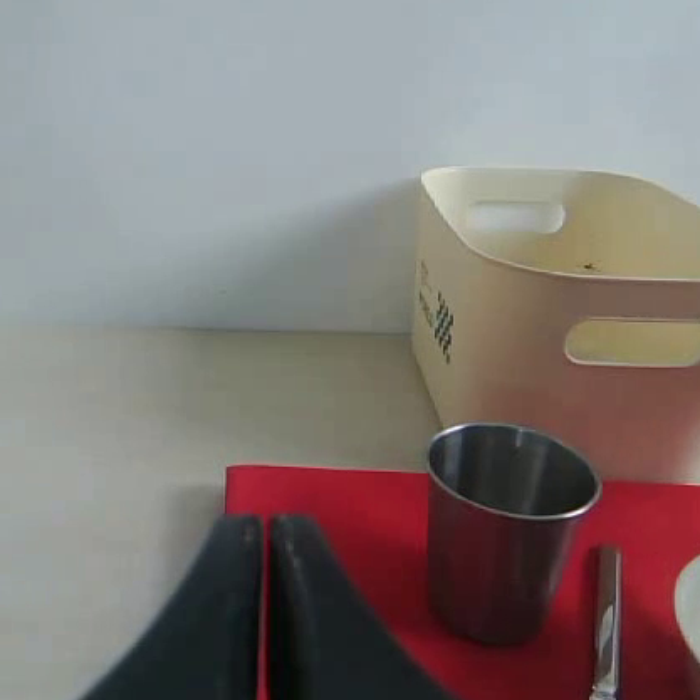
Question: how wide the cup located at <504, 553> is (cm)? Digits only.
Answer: 6.4

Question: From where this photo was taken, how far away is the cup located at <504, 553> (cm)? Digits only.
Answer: 35.5

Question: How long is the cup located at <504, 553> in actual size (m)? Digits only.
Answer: 0.103

